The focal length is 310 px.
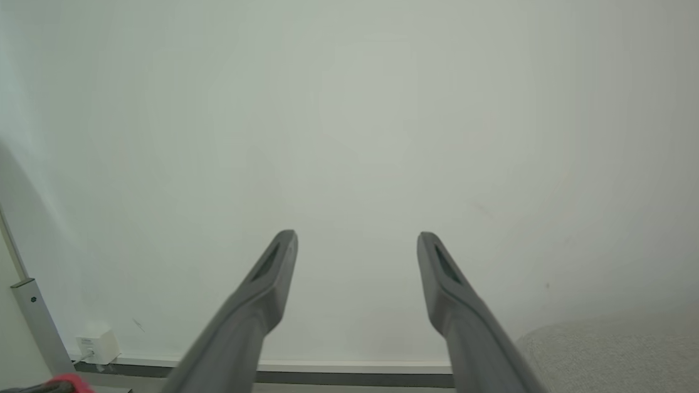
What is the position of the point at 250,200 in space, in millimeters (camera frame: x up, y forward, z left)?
(-10, 672, 216)

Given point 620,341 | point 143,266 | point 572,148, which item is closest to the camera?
point 620,341

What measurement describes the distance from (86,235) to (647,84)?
1245 mm

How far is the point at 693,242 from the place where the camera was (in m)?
0.510

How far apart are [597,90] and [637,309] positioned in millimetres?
448

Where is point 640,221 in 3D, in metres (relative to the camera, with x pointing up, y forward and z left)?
(-0.045, 0.525, -0.542)

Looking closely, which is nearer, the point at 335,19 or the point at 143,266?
the point at 335,19

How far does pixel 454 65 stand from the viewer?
53.9 centimetres

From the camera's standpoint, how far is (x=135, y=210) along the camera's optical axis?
0.734 m

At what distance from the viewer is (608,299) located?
567mm

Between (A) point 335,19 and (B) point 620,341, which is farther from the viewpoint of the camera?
(A) point 335,19

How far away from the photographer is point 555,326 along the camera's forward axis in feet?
1.240

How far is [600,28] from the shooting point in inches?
18.87

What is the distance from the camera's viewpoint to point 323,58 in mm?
582

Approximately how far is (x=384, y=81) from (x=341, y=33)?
4.46 inches

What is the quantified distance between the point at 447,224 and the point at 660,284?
1.440 feet

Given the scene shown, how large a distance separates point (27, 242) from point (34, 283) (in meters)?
0.250

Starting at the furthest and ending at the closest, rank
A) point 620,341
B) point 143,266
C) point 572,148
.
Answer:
point 143,266 > point 572,148 > point 620,341

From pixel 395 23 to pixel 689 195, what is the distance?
0.610 m

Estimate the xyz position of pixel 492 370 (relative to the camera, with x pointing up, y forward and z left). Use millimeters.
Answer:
(-37, 60, -30)

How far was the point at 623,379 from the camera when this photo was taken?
26.3cm

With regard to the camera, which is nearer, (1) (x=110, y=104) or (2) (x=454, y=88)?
(2) (x=454, y=88)

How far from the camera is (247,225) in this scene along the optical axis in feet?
2.251
